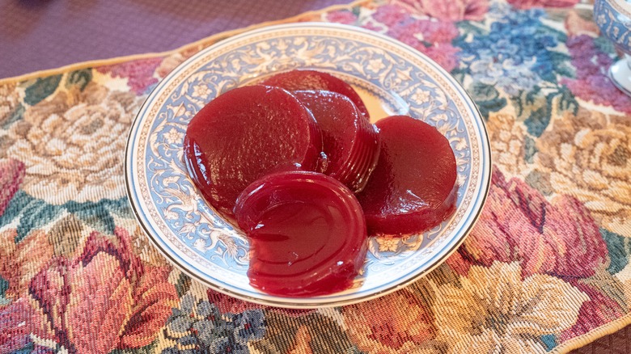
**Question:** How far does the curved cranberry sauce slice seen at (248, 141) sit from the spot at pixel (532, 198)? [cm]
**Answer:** 17 cm

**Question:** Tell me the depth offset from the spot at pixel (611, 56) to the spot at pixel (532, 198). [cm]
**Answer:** -9 cm

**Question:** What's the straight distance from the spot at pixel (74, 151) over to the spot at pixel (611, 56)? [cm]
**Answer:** 37 cm

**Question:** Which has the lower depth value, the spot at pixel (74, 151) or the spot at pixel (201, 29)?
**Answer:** the spot at pixel (74, 151)

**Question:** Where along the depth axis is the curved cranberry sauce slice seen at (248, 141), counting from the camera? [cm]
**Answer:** 41 cm

